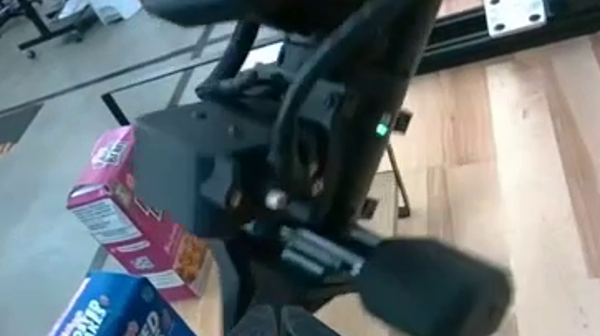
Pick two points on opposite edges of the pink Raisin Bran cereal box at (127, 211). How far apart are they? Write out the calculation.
Real size ≈ 12.6 cm
Opposite edges: (92, 157), (182, 298)
Apparent size = √((182 - 92)² + (298 - 157)²) = 167 px
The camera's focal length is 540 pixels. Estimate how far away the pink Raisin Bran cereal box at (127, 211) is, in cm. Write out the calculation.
Depth = focal length × real size / apparent size = 540 × 12.6 / 167 = 40.7 cm
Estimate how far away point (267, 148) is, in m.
0.179
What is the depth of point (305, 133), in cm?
18.8
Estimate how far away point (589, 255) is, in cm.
35.1
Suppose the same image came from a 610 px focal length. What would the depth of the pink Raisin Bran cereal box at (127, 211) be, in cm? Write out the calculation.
Depth = focal length × real size / apparent size = 610 × 12.6 / 167 = 46.0 cm
